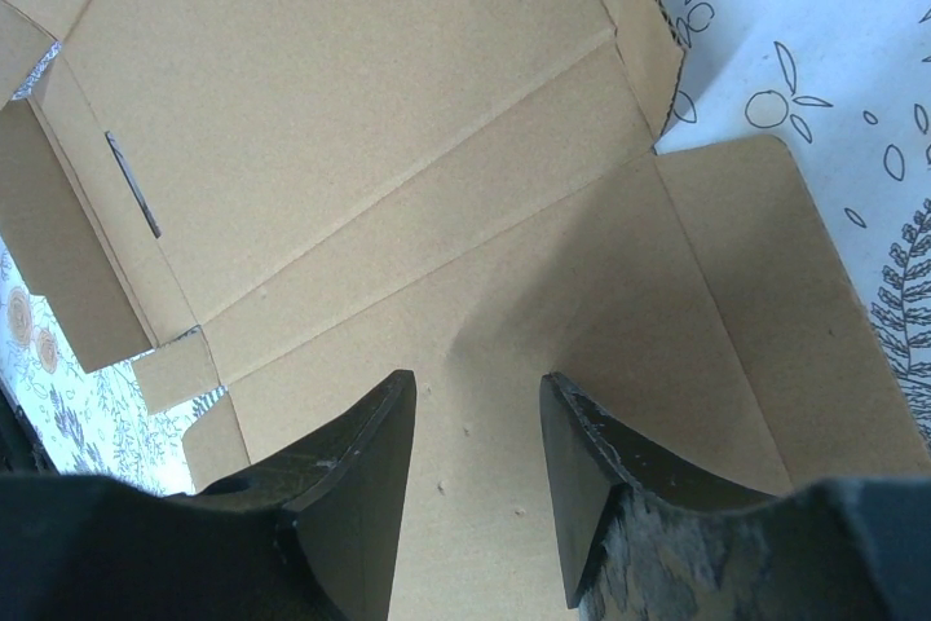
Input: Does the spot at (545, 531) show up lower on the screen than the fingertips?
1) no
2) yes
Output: 2
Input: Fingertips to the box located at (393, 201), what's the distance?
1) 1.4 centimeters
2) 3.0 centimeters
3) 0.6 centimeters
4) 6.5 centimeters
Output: 4
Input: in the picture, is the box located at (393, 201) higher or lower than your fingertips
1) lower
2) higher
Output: 2
